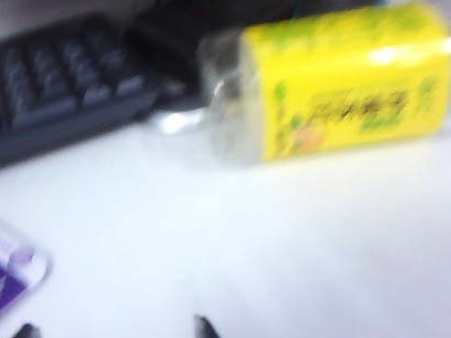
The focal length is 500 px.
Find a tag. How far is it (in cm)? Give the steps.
Position in the image: (355, 77)
Edge pixels: (339, 13), (360, 143)
Size in the image = sqrt((360 - 339)^2 + (143 - 13)^2) = 132 px
True size: about 6.2 cm
Depth = focal length * true size / size in the image = 500 * 6.2 / 132 = 23.5 cm
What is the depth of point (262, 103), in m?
0.223
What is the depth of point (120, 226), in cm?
22.9
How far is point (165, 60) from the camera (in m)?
0.312
